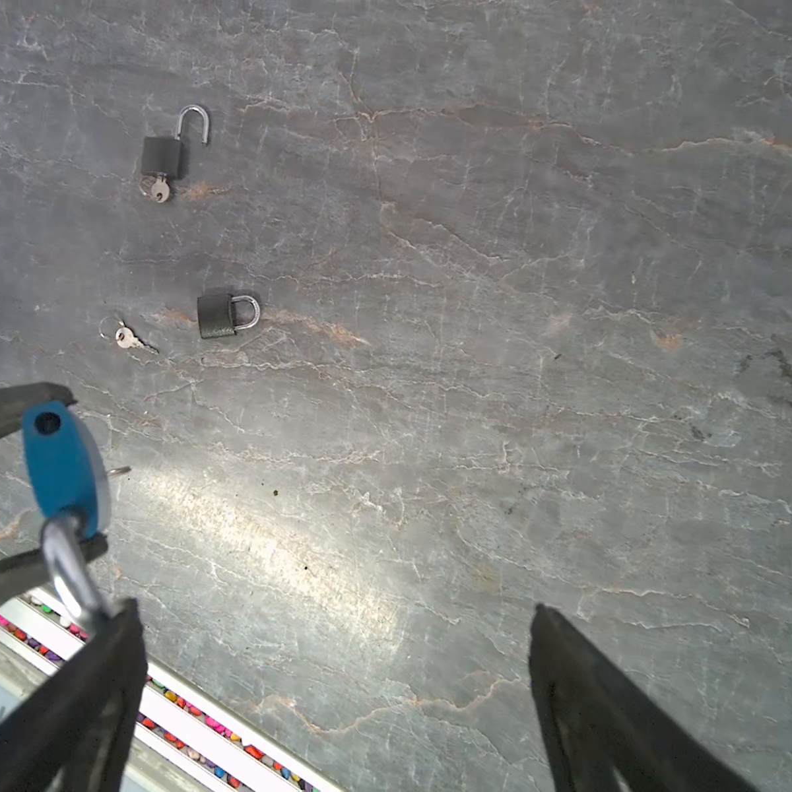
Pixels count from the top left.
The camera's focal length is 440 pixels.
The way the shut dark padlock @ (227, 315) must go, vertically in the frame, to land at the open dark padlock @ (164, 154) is up.
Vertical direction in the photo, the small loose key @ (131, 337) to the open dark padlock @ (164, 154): up.
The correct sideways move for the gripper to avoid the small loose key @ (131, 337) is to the right.
